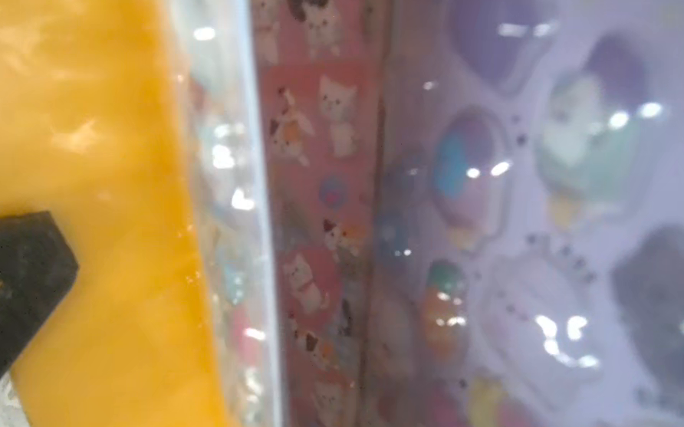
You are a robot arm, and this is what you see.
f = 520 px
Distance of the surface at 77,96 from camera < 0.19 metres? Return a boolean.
True
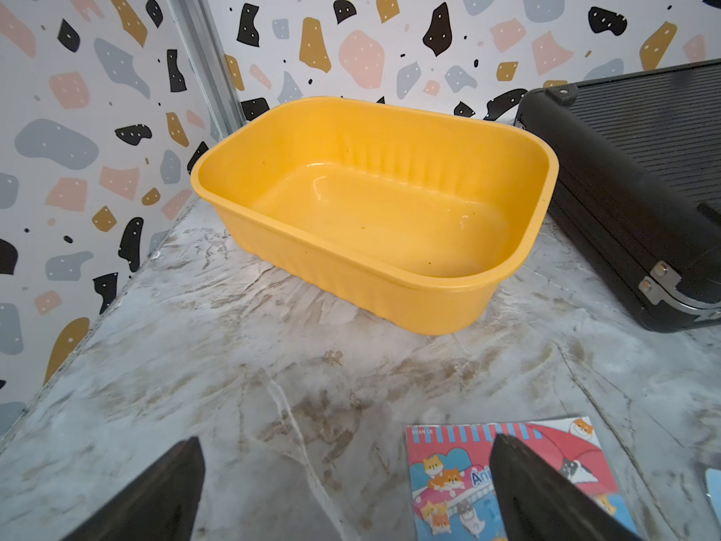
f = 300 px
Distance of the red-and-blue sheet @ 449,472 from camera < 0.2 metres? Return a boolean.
True
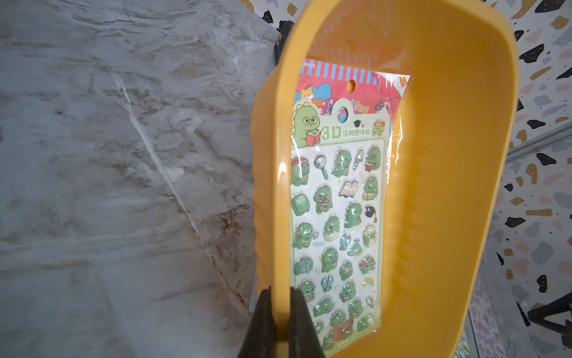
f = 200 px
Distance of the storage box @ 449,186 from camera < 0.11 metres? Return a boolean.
False
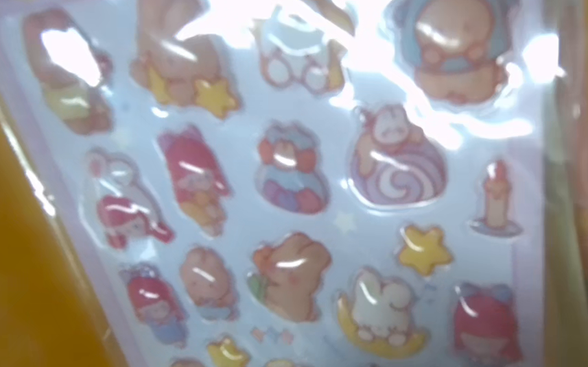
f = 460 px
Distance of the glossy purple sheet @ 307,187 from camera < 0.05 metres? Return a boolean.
False
